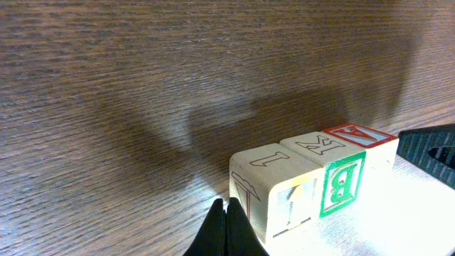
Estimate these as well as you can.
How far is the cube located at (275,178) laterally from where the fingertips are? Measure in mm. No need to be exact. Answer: Right 19 mm
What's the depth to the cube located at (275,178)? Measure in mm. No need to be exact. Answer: 91 mm
